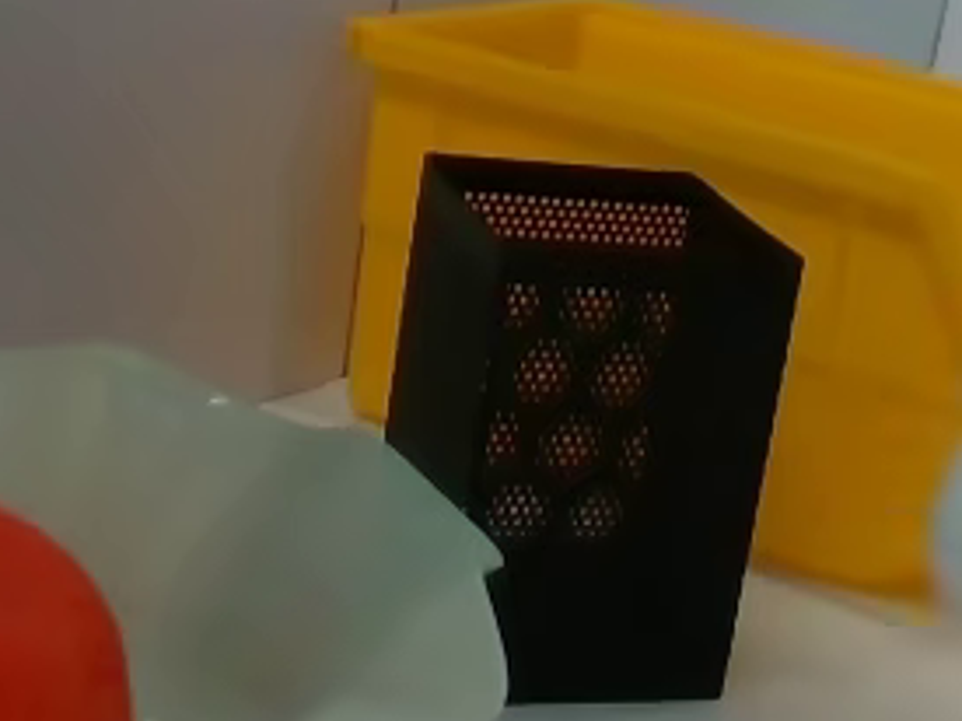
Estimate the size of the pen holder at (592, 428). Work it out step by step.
Real size ≈ 13.2 cm
Opposite edges: (540, 701), (619, 168)
Size in pixels = √((619 − 540)² + (701 − 168)²) = 539 px
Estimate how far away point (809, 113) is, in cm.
68.0
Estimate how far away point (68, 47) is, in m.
0.536
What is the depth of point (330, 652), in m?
0.444
